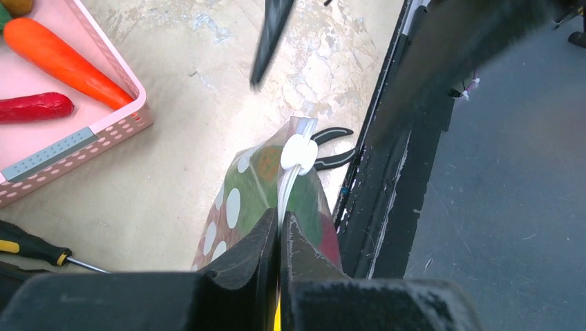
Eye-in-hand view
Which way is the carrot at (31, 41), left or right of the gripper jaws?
Left
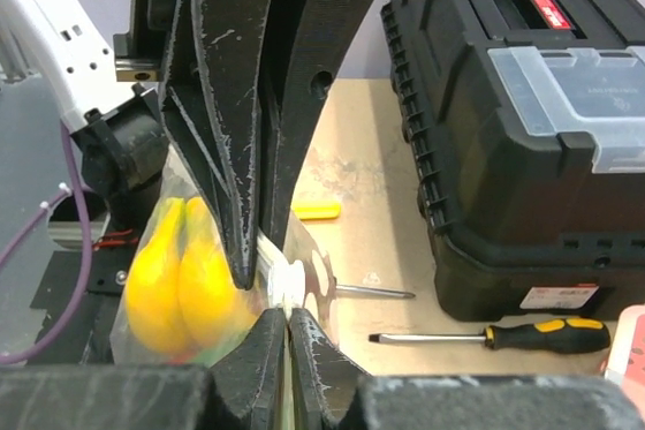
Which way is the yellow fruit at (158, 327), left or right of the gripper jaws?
Left
